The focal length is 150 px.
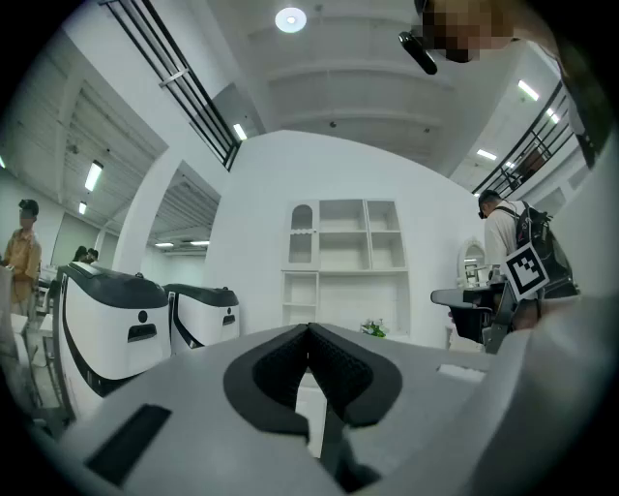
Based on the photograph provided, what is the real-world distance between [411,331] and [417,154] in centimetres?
575.8

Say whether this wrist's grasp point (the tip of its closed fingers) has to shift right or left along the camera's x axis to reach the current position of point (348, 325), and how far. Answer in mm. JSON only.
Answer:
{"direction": "right", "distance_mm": 343}

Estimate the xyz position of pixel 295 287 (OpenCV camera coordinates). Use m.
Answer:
(-0.122, 0.366, 1.344)

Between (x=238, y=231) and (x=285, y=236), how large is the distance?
2.586 ft

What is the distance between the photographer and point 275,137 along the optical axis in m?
2.186

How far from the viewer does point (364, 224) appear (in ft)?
4.002

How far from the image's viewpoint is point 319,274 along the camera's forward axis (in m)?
1.179

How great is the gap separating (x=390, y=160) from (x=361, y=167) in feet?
1.498

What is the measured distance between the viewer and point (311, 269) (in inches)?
43.41

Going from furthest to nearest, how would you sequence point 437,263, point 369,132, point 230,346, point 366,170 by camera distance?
1. point 369,132
2. point 366,170
3. point 437,263
4. point 230,346

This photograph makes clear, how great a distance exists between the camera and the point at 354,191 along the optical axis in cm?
155.3

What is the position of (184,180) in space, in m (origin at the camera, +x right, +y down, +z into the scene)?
(-1.706, -0.932, 1.541)

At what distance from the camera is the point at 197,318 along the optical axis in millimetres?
786

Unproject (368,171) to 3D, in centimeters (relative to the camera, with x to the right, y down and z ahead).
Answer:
(73.7, -94.8, 161.6)

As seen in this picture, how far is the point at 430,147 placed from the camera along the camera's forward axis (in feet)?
11.680

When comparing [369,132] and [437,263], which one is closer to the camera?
[437,263]

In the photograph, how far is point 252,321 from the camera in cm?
130.6

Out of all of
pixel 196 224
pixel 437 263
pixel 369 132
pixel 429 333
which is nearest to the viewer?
pixel 429 333

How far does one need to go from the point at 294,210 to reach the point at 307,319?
98.6 centimetres

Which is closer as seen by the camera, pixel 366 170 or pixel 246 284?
pixel 246 284

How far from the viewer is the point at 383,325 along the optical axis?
742 millimetres

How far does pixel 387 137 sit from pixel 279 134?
12.146 ft

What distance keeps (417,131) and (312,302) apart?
19.268 feet

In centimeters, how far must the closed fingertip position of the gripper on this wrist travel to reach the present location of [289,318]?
126.5

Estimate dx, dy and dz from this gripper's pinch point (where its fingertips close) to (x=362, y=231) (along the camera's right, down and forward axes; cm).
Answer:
(43.0, -19.5, 103.5)

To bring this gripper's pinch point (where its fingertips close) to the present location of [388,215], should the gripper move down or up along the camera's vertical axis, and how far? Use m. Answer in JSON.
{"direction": "up", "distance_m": 0.377}

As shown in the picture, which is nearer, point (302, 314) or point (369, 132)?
point (302, 314)
